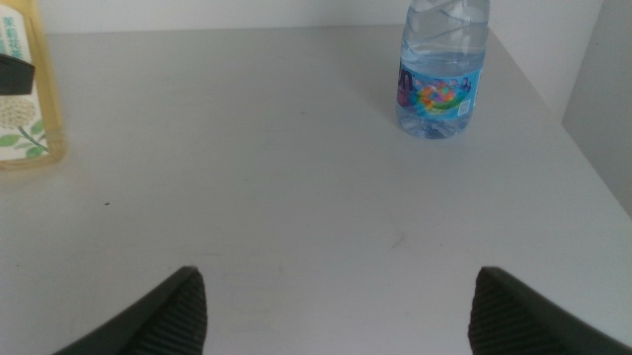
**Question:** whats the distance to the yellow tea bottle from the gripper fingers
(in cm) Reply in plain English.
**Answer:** The yellow tea bottle is 30.9 cm away.

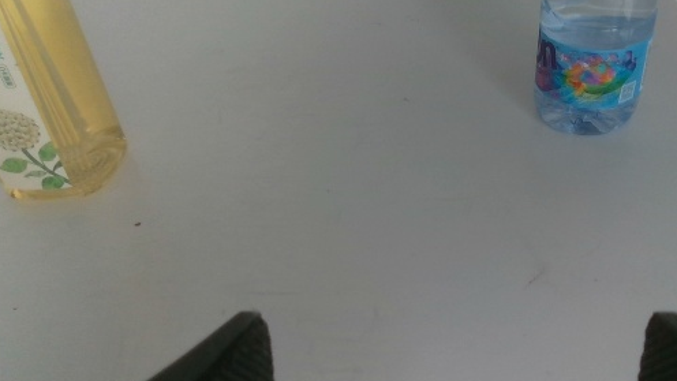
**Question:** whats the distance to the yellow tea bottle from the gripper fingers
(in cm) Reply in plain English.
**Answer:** The yellow tea bottle is 30.4 cm away.

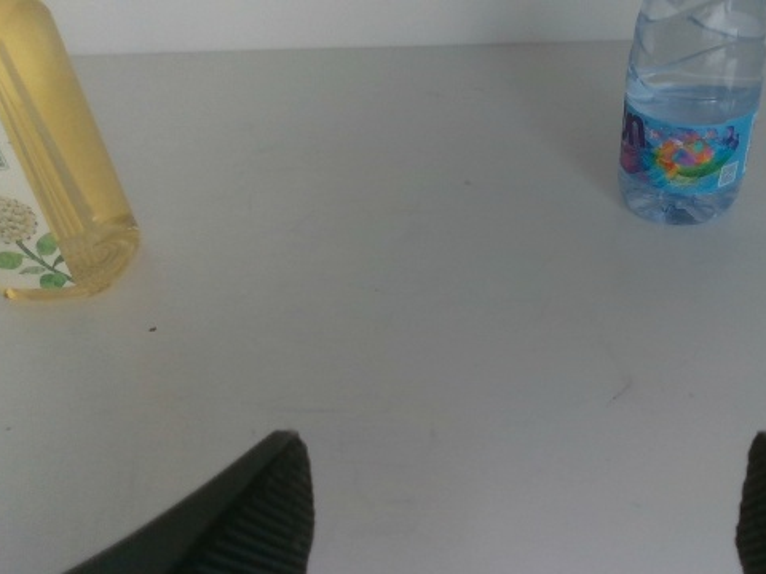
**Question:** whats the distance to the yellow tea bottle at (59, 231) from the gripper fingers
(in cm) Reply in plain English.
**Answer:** The yellow tea bottle is 30.2 cm away.

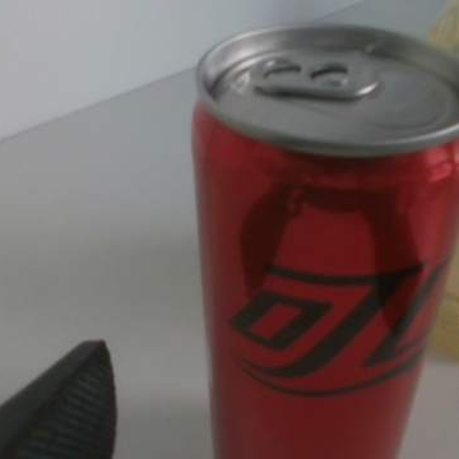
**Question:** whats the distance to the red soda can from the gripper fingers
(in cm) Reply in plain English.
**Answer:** The red soda can is 6.1 cm away.

